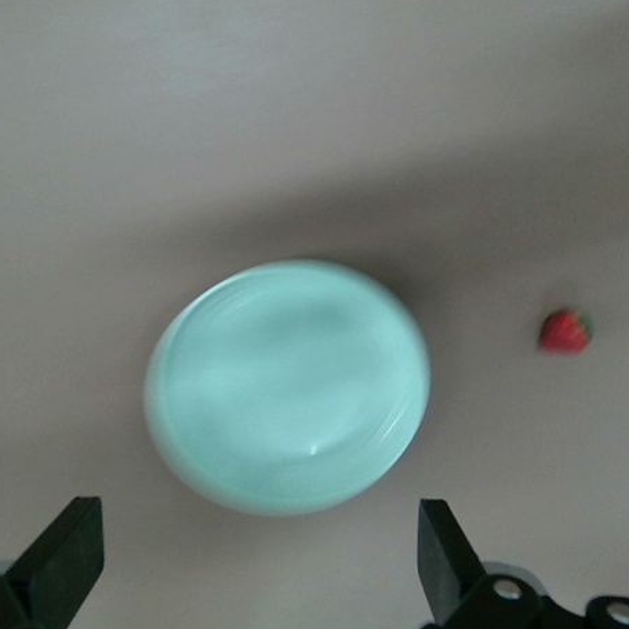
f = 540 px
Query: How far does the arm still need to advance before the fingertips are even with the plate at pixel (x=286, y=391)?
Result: 24.4 cm or so.
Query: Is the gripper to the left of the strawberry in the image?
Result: yes
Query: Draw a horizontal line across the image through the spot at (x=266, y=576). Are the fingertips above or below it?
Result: The fingertips appear above the spot at (x=266, y=576) in the image.
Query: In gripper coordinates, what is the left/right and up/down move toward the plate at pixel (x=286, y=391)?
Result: Shift 0.3 cm to the right and 2.3 cm down.
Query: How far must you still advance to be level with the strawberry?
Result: The strawberry is 24.7 cm ahead.
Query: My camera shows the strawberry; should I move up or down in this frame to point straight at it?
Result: That's a move up.
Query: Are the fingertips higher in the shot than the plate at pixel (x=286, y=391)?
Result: No.
